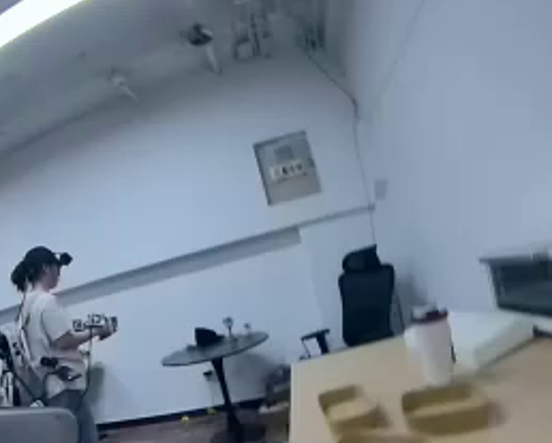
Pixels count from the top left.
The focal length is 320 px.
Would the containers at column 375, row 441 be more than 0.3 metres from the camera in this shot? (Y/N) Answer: Y
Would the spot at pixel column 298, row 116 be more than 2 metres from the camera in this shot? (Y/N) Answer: Y
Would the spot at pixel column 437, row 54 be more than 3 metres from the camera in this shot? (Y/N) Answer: N
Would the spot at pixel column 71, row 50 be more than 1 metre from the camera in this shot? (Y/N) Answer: Y
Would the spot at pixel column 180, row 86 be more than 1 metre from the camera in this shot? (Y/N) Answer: Y
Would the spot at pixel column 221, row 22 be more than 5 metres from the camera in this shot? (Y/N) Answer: N
